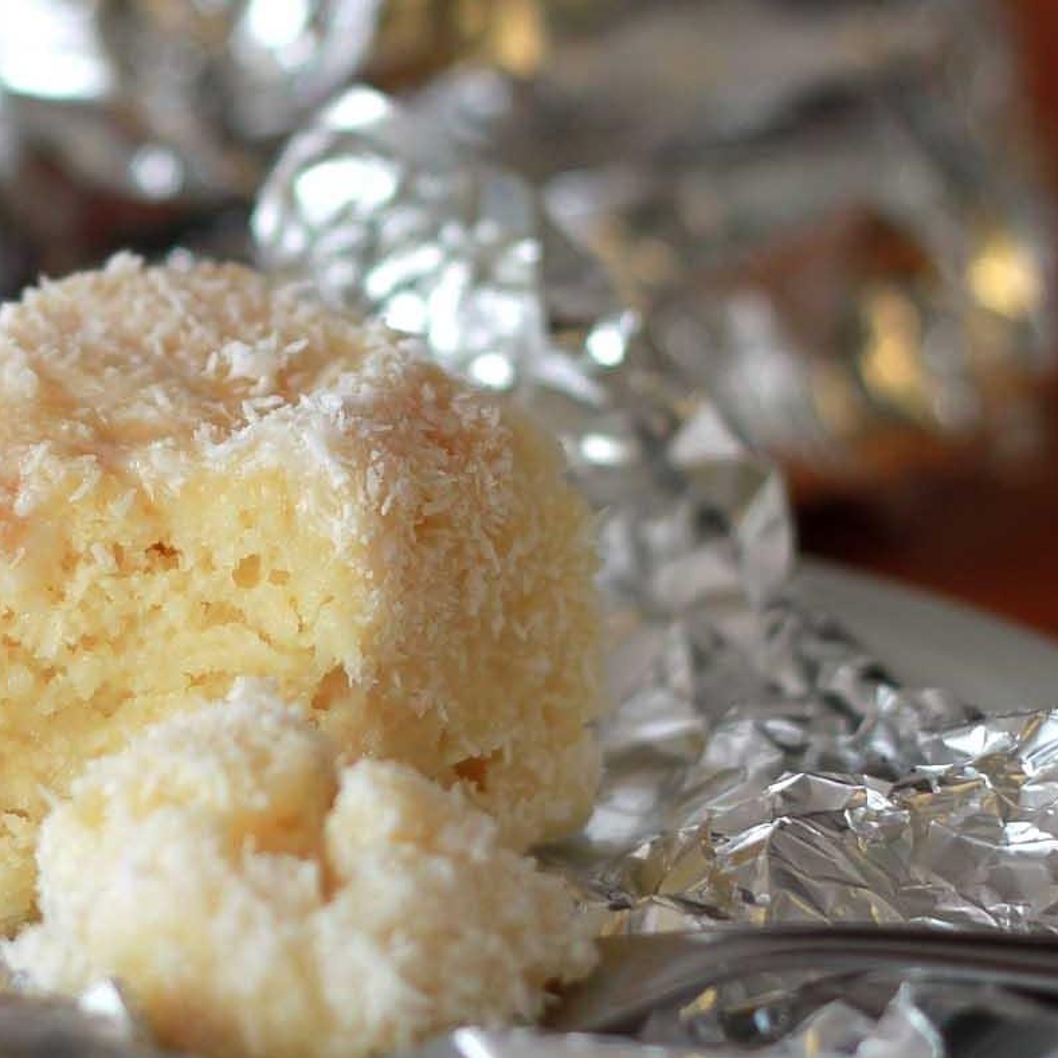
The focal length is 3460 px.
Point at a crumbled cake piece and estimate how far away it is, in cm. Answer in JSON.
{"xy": [140, 587], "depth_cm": 26.2}
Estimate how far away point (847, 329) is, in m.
0.391
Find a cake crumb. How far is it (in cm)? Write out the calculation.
Pixel: (289, 896)
Endpoints: (40, 853), (590, 945)
Apparent size = √((590 − 40)² + (945 − 853)²) = 558 px
Actual size ≈ 3.8 cm
Depth = focal length × actual size ÷ apparent size = 3460 × 3.8 ÷ 558 = 23.6 cm
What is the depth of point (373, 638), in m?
0.258
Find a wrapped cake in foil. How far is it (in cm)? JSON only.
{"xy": [673, 814], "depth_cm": 28.4}
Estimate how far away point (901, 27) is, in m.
0.397
